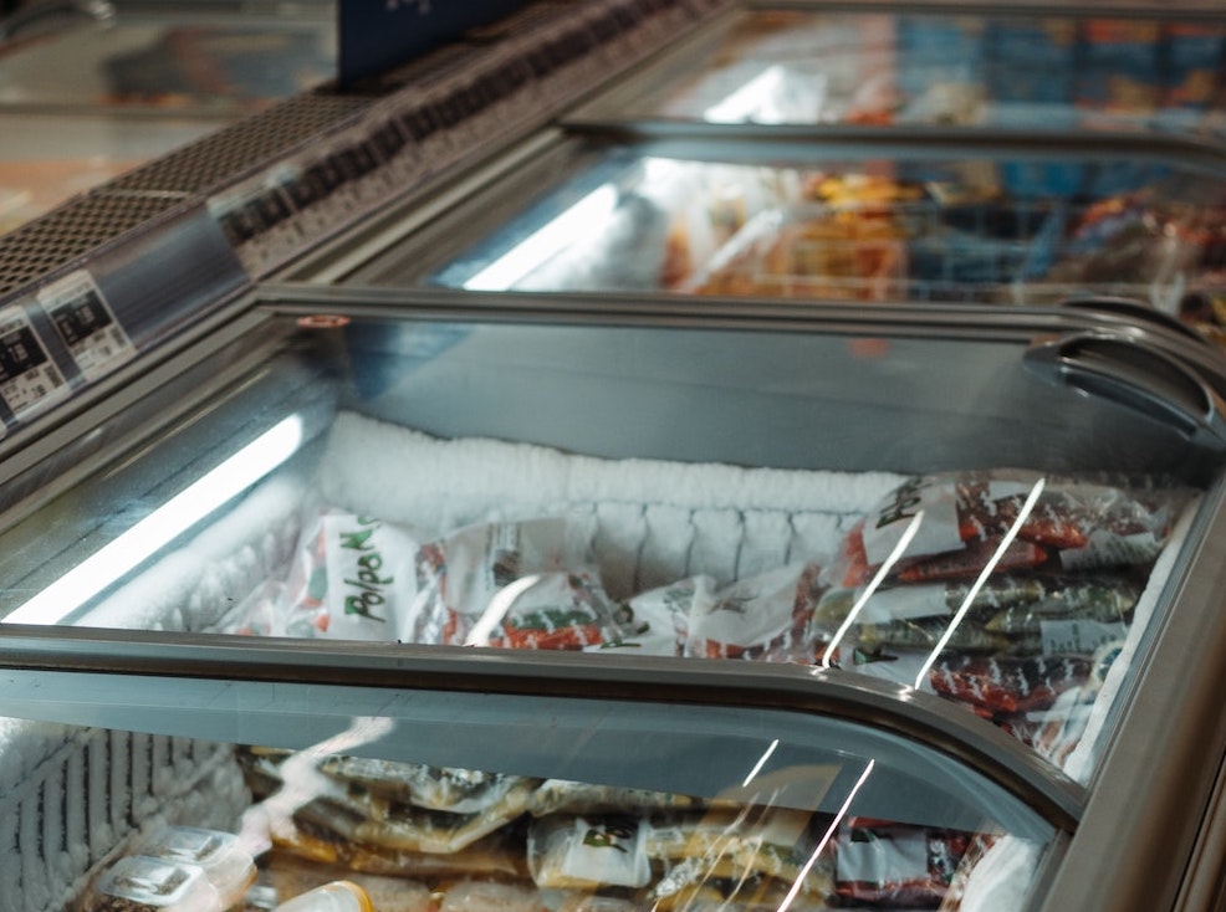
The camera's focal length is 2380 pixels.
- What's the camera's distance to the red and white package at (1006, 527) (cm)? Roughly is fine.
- About 175cm
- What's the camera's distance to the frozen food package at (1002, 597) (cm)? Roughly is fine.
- About 168cm
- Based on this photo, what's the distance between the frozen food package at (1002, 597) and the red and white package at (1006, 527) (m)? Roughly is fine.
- About 0.09m
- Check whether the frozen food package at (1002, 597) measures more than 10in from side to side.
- Nope
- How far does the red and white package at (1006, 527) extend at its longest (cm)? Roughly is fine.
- About 25cm
